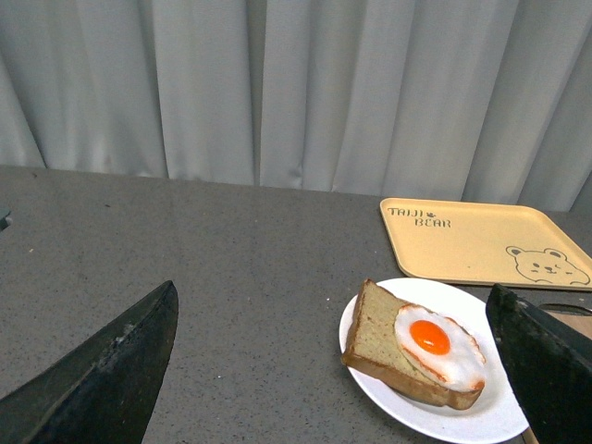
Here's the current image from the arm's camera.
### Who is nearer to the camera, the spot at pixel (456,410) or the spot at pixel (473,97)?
The spot at pixel (456,410).

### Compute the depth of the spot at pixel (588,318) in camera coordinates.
46.7 cm.

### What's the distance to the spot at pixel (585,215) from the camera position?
72.7 cm.

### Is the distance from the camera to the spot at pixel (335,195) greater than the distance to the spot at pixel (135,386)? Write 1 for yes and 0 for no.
1

